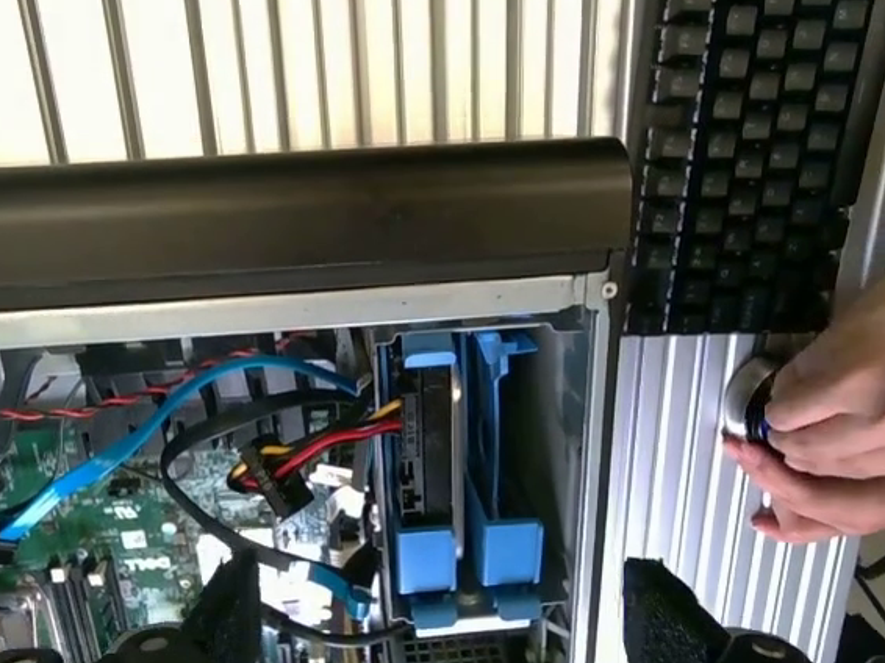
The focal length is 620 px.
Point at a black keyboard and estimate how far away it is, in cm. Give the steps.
Pixel: (752, 130)
Edges: (639, 135), (867, 141)
Size in pixels = sqrt((867 - 639)^2 + (141 - 135)^2) = 228 px
Actual size ≈ 11.9 cm
Distance = focal length * actual size / size in pixels = 620 * 11.9 / 228 = 32.4 cm
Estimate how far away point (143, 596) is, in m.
0.38
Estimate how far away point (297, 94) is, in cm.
32.0
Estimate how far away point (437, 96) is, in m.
0.33
